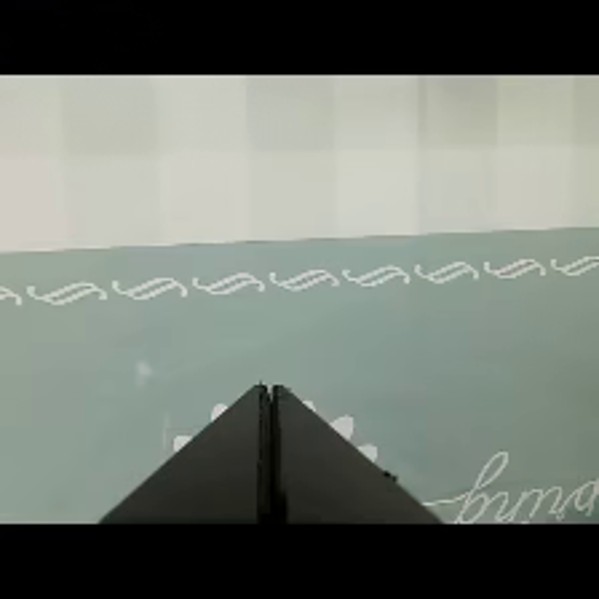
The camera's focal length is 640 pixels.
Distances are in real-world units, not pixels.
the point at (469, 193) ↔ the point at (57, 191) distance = 19 cm
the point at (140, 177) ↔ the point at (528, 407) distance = 22 cm
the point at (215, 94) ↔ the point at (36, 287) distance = 11 cm
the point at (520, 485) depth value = 32 cm
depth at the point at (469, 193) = 31 cm
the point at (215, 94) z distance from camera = 28 cm
